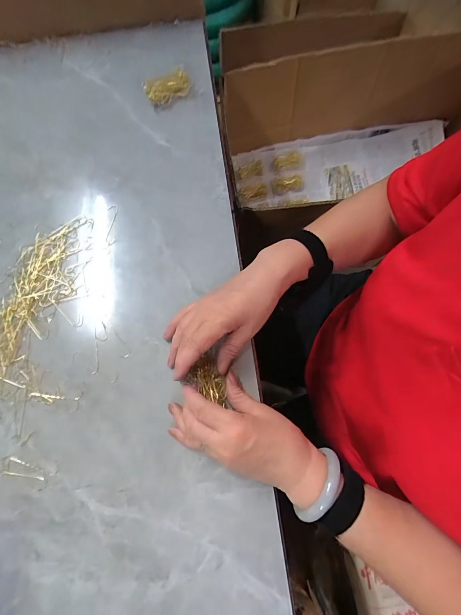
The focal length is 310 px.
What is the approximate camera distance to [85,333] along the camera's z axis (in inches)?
14.75

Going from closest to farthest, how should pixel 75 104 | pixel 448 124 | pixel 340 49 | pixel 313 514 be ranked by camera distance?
1. pixel 313 514
2. pixel 75 104
3. pixel 340 49
4. pixel 448 124

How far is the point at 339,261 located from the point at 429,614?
12.91 inches

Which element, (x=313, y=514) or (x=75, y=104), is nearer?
(x=313, y=514)

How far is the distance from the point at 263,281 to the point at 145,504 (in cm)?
25.9

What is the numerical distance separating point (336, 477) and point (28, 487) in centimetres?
31.7

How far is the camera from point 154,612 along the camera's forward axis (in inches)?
11.36

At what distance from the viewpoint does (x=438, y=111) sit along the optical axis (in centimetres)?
79.0

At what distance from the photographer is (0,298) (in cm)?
39.6

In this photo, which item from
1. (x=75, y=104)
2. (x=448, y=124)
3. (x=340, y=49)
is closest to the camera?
(x=75, y=104)

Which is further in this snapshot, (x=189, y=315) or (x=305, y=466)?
(x=189, y=315)

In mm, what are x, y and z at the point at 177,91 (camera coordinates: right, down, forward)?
(-86, -350, 497)

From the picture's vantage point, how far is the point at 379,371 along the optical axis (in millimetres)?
283

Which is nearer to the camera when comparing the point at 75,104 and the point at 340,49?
the point at 75,104

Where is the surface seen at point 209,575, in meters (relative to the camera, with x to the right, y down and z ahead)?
(-0.020, 0.256, 0.294)

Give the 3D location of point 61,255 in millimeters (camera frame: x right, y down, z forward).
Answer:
(-227, -70, 413)

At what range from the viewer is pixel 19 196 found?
46.3cm

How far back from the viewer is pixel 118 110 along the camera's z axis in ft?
1.636

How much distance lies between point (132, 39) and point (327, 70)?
380 mm

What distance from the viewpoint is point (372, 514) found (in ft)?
0.891

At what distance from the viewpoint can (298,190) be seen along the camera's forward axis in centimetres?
80.3

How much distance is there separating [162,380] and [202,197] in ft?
0.844
